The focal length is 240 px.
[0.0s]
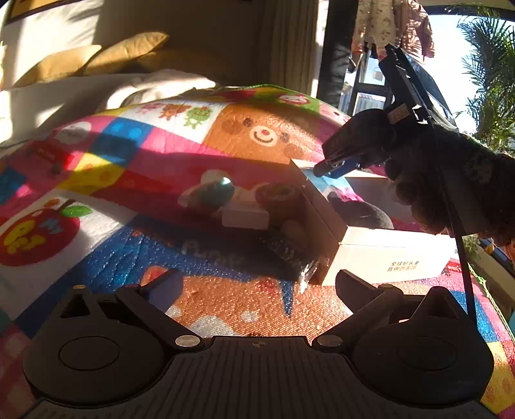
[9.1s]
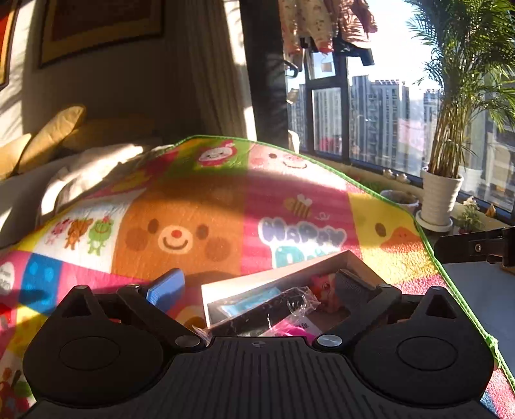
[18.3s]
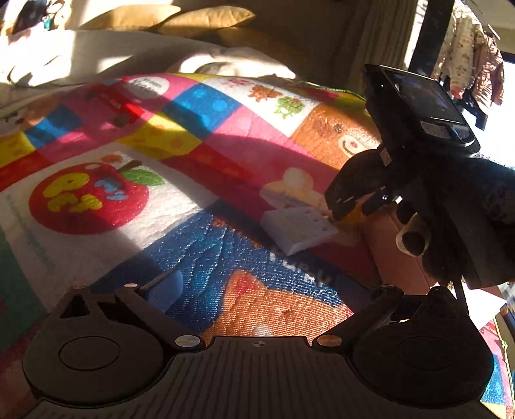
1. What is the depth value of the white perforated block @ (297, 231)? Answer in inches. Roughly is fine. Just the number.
9
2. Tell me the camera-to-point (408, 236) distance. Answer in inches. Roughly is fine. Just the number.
7
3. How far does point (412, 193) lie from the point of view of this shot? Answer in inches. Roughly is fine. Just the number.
6
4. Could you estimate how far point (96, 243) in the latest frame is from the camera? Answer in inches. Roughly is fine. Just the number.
6
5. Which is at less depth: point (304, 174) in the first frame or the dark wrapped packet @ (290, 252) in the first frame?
dark wrapped packet @ (290, 252) in the first frame
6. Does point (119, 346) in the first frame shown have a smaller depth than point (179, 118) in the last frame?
Yes
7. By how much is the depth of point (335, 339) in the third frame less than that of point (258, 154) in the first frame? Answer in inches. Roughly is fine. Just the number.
14
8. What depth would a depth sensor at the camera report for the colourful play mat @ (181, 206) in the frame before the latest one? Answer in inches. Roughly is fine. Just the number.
14
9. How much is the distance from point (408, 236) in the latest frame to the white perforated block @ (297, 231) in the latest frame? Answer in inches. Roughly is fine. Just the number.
4
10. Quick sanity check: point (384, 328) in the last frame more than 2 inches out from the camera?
Yes
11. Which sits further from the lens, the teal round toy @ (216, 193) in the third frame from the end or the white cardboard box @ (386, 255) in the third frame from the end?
teal round toy
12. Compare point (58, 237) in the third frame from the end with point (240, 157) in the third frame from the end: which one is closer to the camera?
point (58, 237) in the third frame from the end
